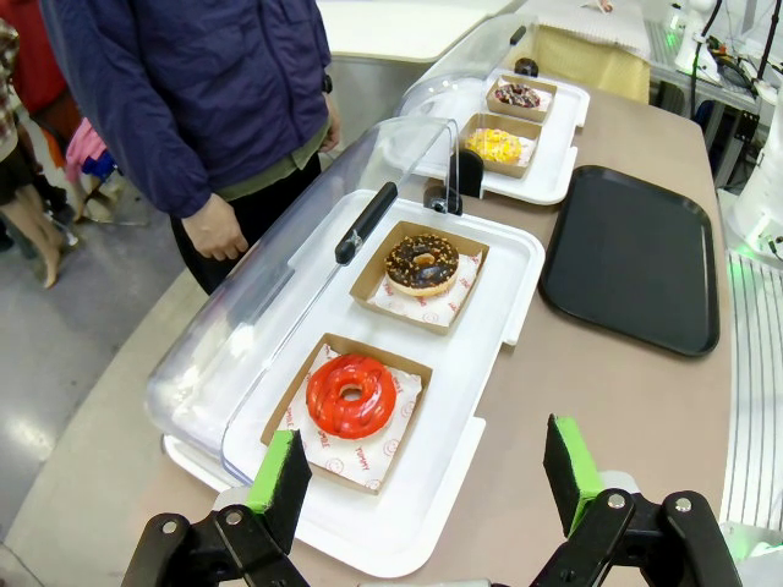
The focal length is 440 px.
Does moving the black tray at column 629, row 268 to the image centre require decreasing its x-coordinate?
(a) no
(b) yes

(b)

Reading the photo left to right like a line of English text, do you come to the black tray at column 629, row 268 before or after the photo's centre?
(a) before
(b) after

(b)

